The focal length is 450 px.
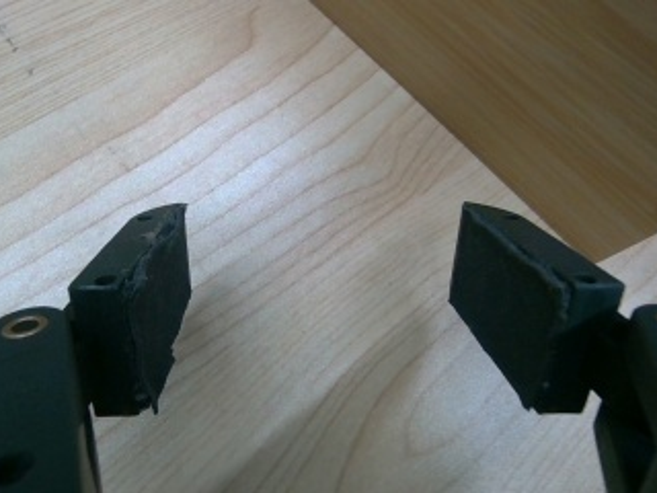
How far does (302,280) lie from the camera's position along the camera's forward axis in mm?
114

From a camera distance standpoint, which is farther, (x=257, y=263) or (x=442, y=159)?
(x=442, y=159)

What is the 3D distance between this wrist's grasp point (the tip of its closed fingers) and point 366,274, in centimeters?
1.2

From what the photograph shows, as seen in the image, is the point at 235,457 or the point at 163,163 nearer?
the point at 235,457

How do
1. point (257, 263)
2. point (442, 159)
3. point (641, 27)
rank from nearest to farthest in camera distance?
point (641, 27), point (257, 263), point (442, 159)

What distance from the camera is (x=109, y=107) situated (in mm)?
125

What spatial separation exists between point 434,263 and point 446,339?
0.020m

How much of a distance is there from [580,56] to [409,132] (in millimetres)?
49

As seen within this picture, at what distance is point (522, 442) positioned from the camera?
0.107 m

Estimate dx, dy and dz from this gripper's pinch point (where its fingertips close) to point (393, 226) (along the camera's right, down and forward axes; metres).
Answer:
(0.017, -0.007, 0.011)

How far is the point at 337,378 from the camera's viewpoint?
0.106 meters

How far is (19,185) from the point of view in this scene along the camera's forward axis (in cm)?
11.2

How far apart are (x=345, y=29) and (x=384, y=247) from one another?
3.01 inches

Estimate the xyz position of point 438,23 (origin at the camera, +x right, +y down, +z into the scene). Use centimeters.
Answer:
(2.8, -5.8, 11.8)

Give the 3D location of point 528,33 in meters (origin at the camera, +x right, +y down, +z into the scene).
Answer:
(0.044, -0.047, 0.102)

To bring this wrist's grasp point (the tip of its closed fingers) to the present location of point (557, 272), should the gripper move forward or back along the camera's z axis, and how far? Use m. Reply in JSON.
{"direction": "back", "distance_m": 0.036}

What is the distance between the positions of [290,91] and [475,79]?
53 mm

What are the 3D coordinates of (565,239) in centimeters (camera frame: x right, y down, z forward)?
(6.5, -0.2, 12.9)

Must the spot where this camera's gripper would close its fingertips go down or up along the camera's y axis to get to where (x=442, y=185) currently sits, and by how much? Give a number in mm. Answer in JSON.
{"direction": "up", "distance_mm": 19}

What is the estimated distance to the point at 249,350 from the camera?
0.105 meters

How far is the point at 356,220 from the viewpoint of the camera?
12.3cm

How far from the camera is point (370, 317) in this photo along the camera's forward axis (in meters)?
0.113

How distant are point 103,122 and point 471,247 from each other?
0.105 meters

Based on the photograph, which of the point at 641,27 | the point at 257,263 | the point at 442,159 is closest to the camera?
the point at 641,27

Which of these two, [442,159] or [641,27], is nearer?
[641,27]

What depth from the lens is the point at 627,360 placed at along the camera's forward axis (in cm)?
6.8

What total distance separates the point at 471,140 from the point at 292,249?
62 millimetres
